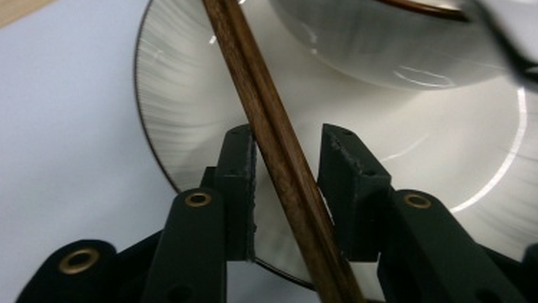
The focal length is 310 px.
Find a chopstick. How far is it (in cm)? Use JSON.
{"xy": [329, 270], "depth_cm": 7.9}
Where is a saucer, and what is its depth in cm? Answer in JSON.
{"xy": [466, 142], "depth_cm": 12.5}
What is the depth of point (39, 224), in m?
0.127
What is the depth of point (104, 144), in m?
0.138
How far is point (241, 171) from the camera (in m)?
0.074
